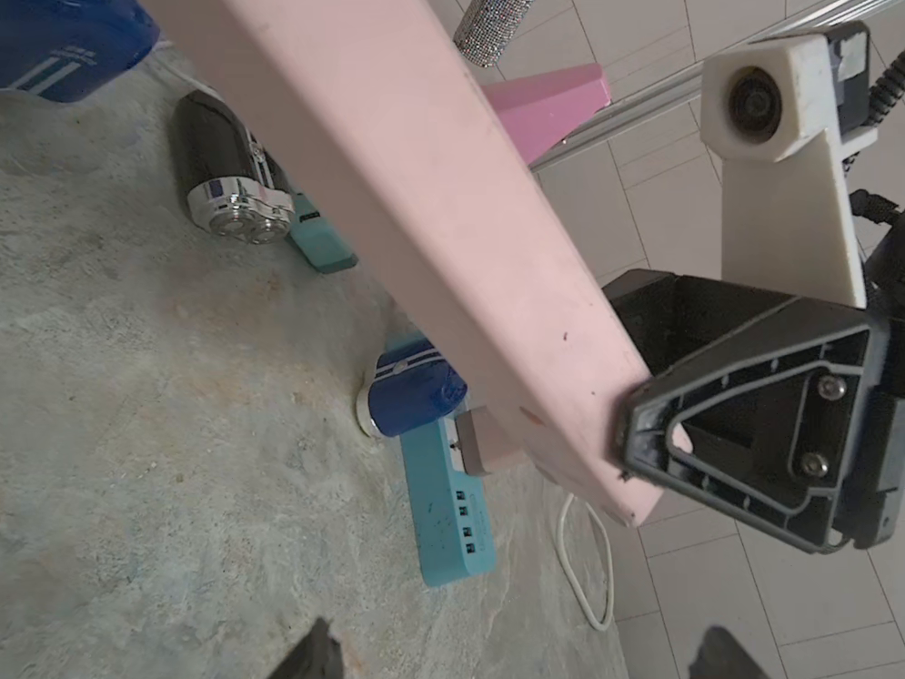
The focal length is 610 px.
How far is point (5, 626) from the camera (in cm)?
17.3
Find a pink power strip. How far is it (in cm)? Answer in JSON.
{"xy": [332, 106], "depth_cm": 9.8}
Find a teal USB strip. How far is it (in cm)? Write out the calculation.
Location: (457, 532)
Endpoints: (411, 509), (483, 494)
Span in the image = √((483 - 411)² + (509 - 494)²) = 74 px
True span ≈ 5.0 cm
Distance = focal length × true span / span in the image = 610 × 5.0 / 74 = 41.2 cm
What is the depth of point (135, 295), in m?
0.254
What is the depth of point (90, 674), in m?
0.190
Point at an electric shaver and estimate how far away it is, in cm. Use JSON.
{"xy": [230, 184], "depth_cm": 29.6}
